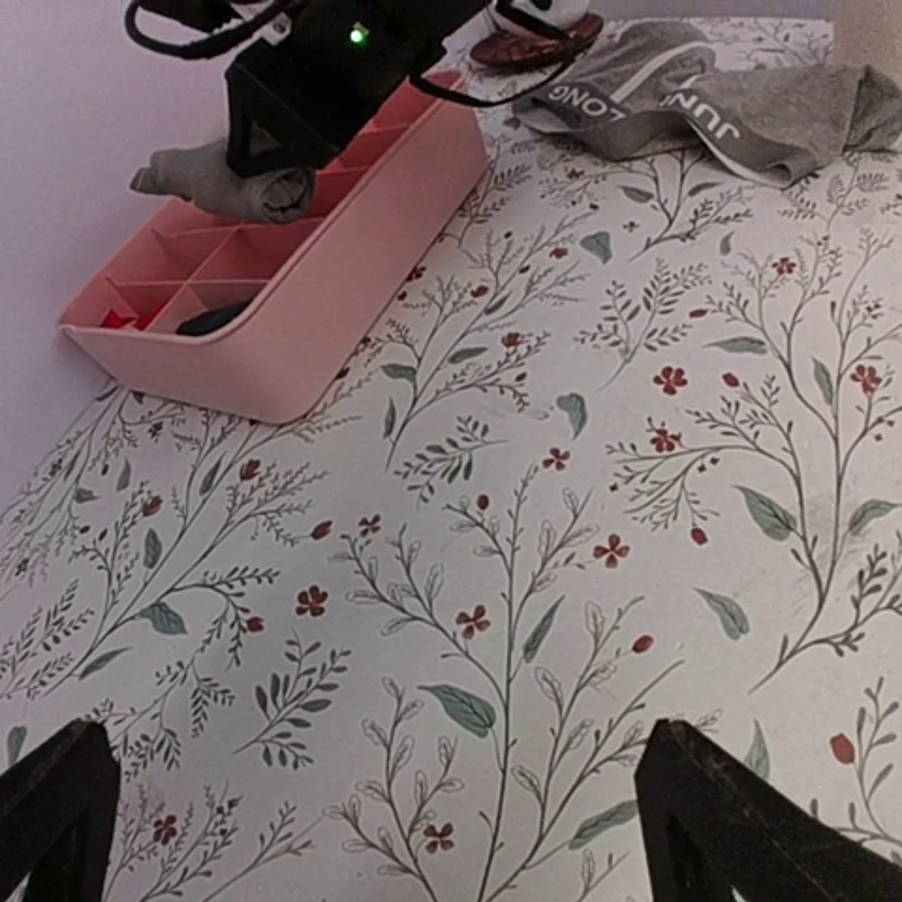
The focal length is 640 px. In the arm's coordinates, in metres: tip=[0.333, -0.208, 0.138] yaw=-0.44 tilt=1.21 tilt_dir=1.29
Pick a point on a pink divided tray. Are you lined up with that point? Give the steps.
Pink divided tray: at (320, 277)
Where the gripper would land, going straight down: (535, 838)
Error right in the image ~ -0.063 m
Error up in the image ~ 0.269 m
Image right, in the arm's axes = (cos(yaw), sin(yaw)) = (cos(-0.44), sin(-0.44)) = (0.905, -0.426)
Image up, in the arm's axes = (-sin(yaw), cos(yaw)) = (0.426, 0.905)
Move = error right * image right + error up * image up = -0.063 * (0.905, -0.426) + 0.269 * (0.426, 0.905) = (0.058, 0.270) m
New position = tip + move = (0.333, -0.208) + (0.058, 0.270) = (0.391, 0.062) m
Distance to move = sqrt(0.058**2 + 0.270**2) = 0.276 m
Lined up (within 0.02 m)? 0.276 >= 0.02, so no
